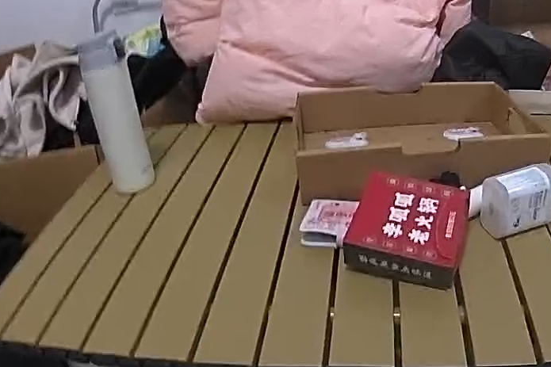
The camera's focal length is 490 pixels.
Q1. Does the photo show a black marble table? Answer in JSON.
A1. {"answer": false}

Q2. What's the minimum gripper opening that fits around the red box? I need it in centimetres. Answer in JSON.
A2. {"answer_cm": 11.0}

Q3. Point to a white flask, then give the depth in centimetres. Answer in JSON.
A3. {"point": [117, 113], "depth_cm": 58.4}

